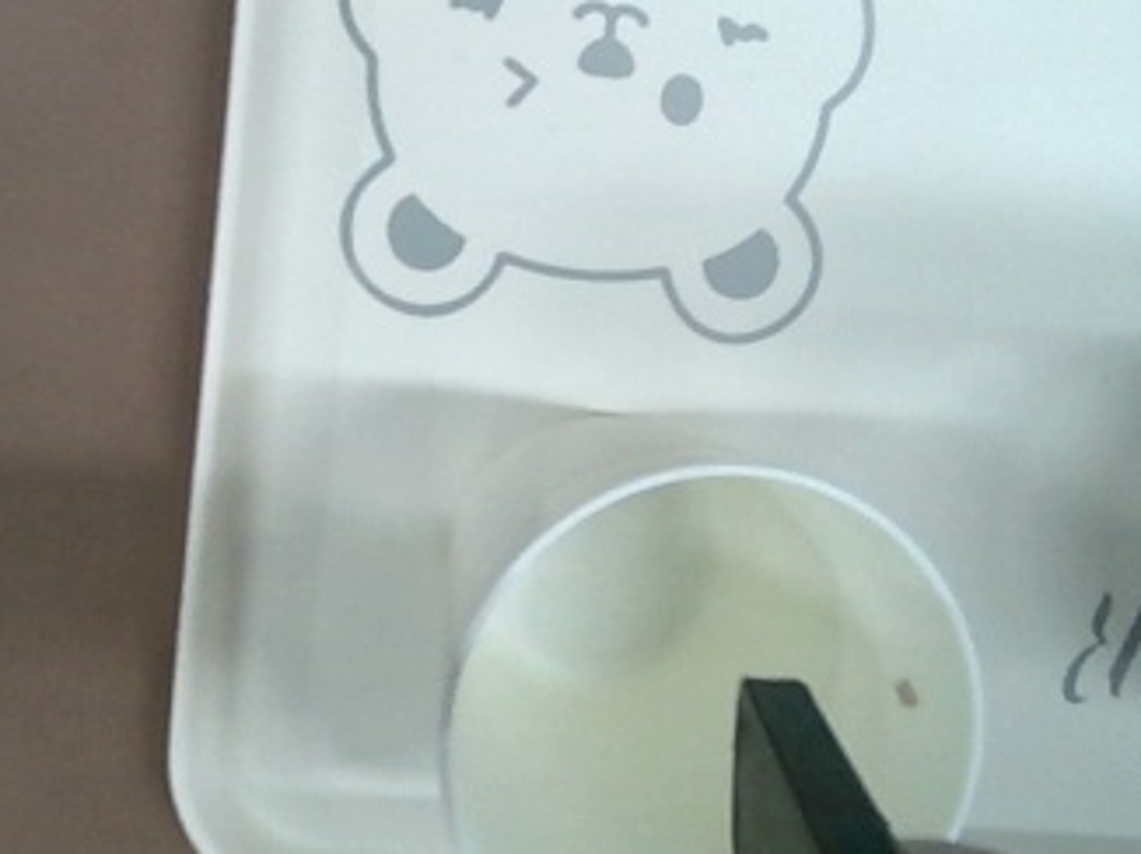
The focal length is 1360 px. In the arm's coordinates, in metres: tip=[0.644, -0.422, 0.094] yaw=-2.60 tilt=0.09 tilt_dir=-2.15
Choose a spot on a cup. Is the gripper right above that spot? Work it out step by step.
Cup: at (645, 572)
Going straight down, the gripper lands at: (326, 538)
Offset right in the image ≈ 0.063 m
Offset up in the image ≈ -0.010 m
Image right, in the arm's axes = (cos(yaw), sin(yaw)) = (cos(-2.60), sin(-2.60)) = (-0.857, -0.516)
Image up, in the arm's axes = (-sin(yaw), cos(yaw)) = (0.516, -0.857)
Move = offset right * image right + offset up * image up = 0.063 * (-0.857, -0.516) + (-0.010) * (0.516, -0.857) = (-0.059, -0.024) m
Target = tip + move = (0.644, -0.422) + (-0.059, -0.024) = (0.585, -0.446) m
Length of the move = sqrt((-0.059)^2 + (-0.024)^2) = 0.064 m
Lined up (within 0.02 m)? 0.064 >= 0.02, so no
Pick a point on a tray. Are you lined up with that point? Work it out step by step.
Tray: at (974, 169)
Going straight down, the gripper lands at: (326, 538)
Offset right in the image ≈ 0.129 m
Offset up in the image ≈ 0.068 m
Image right, in the arm's axes = (cos(yaw), sin(yaw)) = (cos(-2.60), sin(-2.60)) = (-0.857, -0.516)
Image up, in the arm's axes = (-sin(yaw), cos(yaw)) = (0.516, -0.857)
Move = offset right * image right + offset up * image up = 0.129 * (-0.857, -0.516) + 0.068 * (0.516, -0.857) = (-0.075, -0.125) m
Target = tip + move = (0.644, -0.422) + (-0.075, -0.125) = (0.569, -0.547) m
Length of the move = sqrt((-0.075)^2 + (-0.125)^2) = 0.146 m
Lined up (within 0.02 m)? 0.146 >= 0.02, so no
